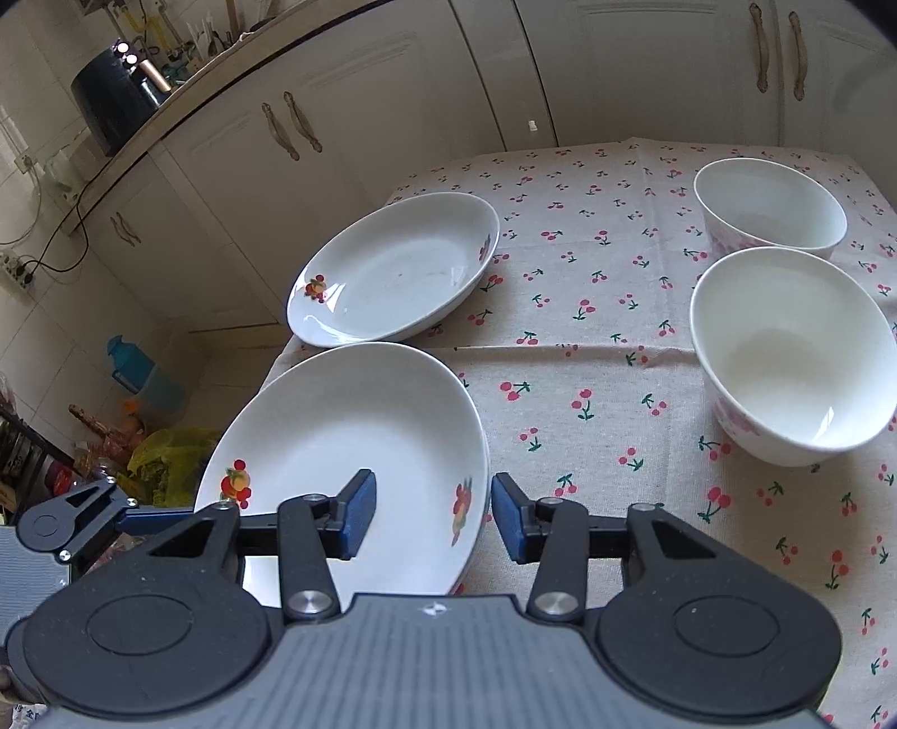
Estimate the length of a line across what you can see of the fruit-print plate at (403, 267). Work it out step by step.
Real size ≈ 17.8 cm
Edges: (292, 331), (497, 215)
Apparent size = sqrt((497 - 292)^2 + (331 - 215)^2) = 236 px
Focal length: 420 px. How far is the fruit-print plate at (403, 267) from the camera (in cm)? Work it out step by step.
Distance from the camera = focal length * real size / apparent size = 420 * 17.8 / 236 = 31.7 cm
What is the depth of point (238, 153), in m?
0.729
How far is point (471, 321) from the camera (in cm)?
28.4
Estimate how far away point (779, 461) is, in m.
0.127
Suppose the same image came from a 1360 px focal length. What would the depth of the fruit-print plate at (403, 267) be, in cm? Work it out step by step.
Distance from the camera = focal length * real size / apparent size = 1360 * 17.8 / 236 = 102.6 cm
